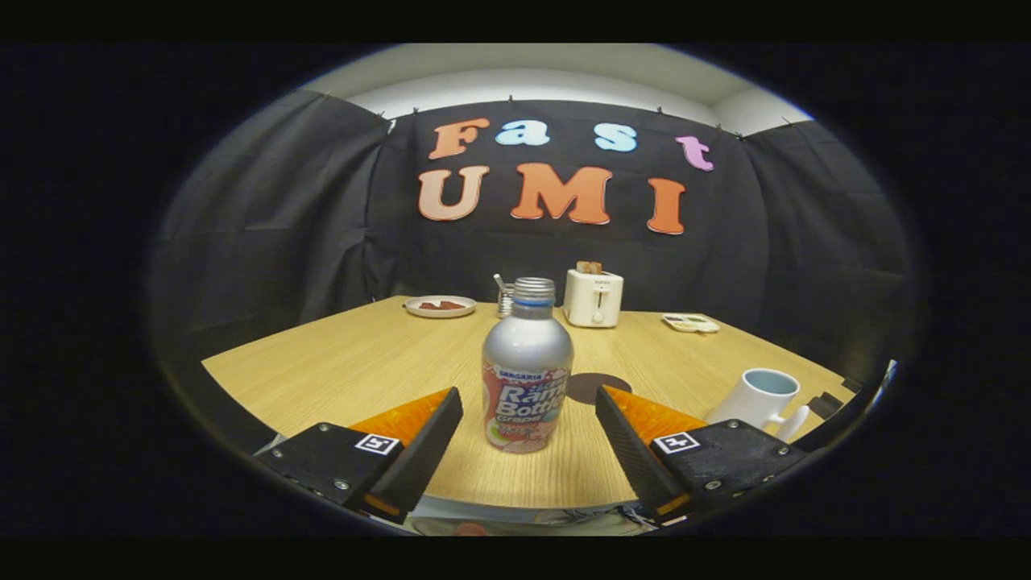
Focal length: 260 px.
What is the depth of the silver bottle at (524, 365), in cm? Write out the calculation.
True span ≈ 6.2 cm
Edges: (482, 365), (572, 365)
Span in pixels = 572 − 482 = 90 px
Depth = focal length × true span ÷ span in pixels = 260 × 6.2 ÷ 90 = 17.9 cm
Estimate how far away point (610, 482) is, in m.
0.148
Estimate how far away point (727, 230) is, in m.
0.659
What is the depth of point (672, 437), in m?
0.074
